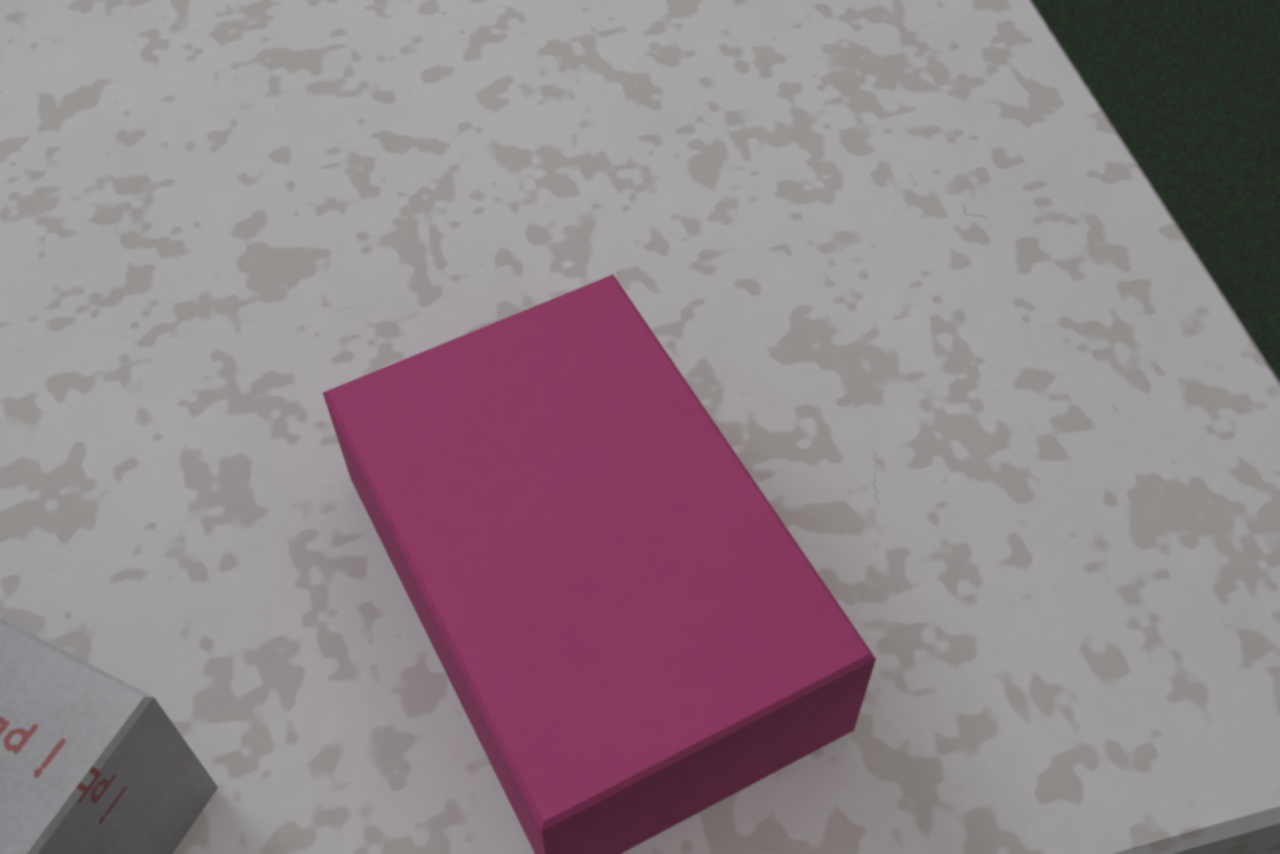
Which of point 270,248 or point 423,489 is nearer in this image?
point 423,489

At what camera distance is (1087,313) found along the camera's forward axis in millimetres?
272

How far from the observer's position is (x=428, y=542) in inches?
8.34

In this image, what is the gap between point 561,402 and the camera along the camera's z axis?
0.226m

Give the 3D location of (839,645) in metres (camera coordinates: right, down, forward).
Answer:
(0.029, 0.031, 0.202)

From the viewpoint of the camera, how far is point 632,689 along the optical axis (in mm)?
198

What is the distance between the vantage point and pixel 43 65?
1.030 feet

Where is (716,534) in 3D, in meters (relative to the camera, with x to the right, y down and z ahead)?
(0.012, 0.016, 0.212)

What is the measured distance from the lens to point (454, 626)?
20.4 centimetres

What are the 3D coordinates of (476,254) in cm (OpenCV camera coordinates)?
(-3.3, -3.4, 28.2)

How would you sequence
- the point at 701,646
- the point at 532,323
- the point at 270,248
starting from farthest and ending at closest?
the point at 270,248, the point at 532,323, the point at 701,646

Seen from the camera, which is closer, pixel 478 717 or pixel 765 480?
pixel 478 717

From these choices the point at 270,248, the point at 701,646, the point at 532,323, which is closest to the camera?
the point at 701,646

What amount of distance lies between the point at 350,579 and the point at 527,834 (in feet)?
0.184

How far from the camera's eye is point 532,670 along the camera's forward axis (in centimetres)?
20.0

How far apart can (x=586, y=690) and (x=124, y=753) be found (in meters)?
0.063

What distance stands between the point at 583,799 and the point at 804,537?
0.073 m

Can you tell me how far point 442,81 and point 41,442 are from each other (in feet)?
0.379

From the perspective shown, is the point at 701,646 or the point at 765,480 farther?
the point at 765,480

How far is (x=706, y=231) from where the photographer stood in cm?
28.5

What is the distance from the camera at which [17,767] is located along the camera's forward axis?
184 mm

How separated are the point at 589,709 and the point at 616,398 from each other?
5.3 centimetres

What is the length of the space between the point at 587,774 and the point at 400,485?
0.055 metres
